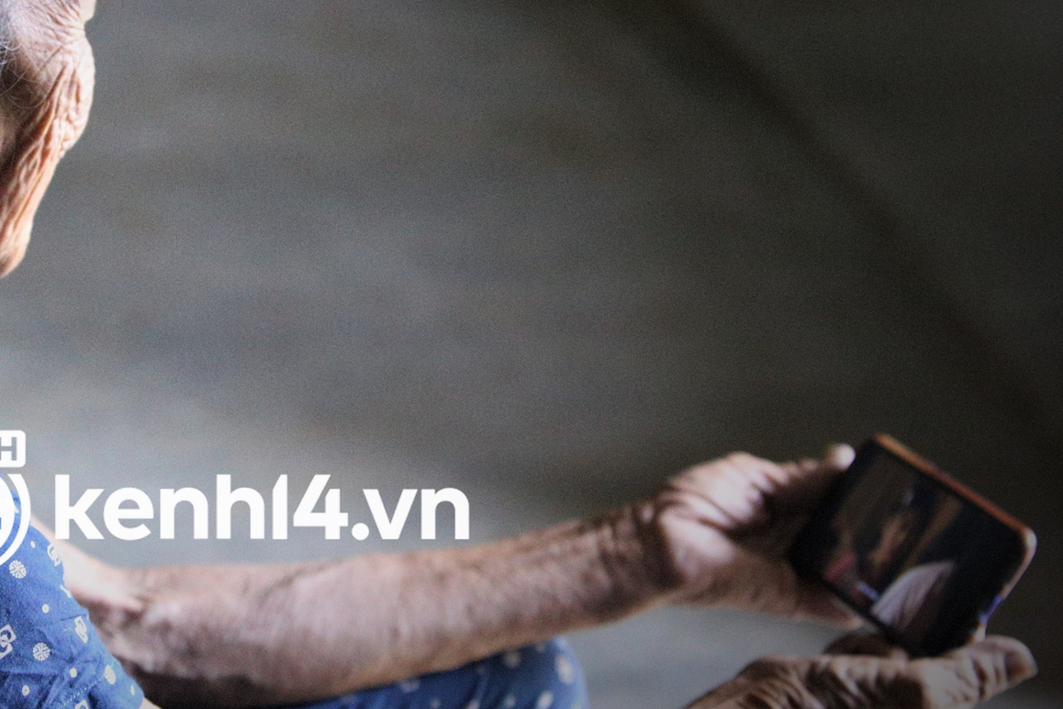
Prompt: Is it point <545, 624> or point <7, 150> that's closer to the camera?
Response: point <7, 150>

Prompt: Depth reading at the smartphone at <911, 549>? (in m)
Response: 1.43

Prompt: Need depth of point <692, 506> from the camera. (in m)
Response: 1.53

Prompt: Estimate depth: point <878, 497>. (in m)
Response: 1.46

